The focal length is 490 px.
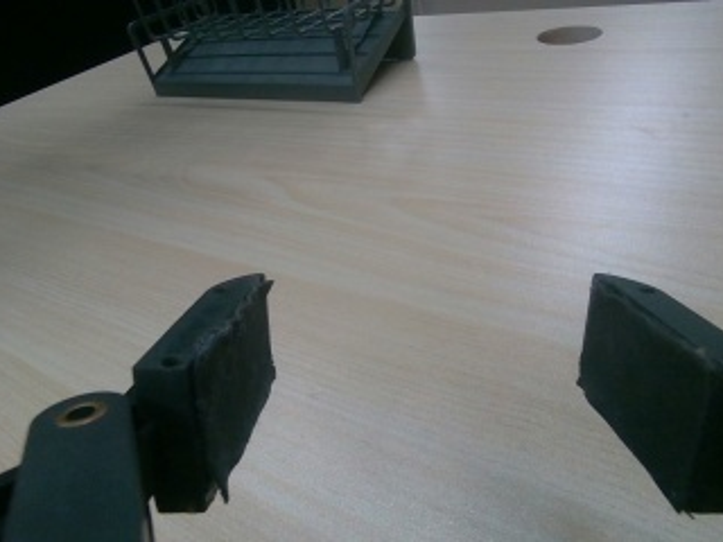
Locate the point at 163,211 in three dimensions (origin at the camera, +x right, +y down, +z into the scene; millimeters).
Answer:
(-112, -34, 284)

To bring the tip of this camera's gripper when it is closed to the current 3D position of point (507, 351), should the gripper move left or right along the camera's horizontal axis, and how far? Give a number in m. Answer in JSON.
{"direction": "right", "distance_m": 0.036}

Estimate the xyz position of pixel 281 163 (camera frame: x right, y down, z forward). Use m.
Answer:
(-0.049, -0.066, 0.302)

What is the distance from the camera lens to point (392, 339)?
17.7 cm

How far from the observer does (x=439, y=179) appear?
0.25 meters

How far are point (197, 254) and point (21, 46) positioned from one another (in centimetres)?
67.2

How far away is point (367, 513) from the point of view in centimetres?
13.1

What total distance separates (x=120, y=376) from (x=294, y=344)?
68 mm

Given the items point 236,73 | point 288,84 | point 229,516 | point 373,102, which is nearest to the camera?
point 229,516

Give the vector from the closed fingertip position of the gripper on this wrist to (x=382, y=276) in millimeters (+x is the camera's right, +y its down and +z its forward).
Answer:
(-4, -4, 92)

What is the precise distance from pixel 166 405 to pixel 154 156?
12.60 inches

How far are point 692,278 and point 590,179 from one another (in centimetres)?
7.5

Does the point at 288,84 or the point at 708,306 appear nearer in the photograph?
the point at 708,306

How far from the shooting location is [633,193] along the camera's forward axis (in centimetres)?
21.4

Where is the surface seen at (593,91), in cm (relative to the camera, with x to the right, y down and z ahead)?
(14.4, -11.1, 29.7)

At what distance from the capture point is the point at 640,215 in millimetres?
202

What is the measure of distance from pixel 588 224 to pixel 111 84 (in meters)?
0.50

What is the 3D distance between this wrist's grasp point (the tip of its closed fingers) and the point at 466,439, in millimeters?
55

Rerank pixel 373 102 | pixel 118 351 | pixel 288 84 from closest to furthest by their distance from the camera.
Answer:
1. pixel 118 351
2. pixel 373 102
3. pixel 288 84

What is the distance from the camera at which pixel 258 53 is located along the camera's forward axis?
0.42 meters

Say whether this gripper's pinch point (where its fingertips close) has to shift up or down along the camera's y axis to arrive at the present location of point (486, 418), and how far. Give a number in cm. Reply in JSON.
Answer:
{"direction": "down", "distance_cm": 3.8}

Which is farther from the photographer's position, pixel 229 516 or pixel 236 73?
pixel 236 73

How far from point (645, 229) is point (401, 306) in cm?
10.5

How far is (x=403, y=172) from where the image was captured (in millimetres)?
265

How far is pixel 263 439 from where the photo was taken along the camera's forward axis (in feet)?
0.51

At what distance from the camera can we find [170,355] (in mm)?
69

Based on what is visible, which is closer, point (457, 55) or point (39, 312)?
point (39, 312)
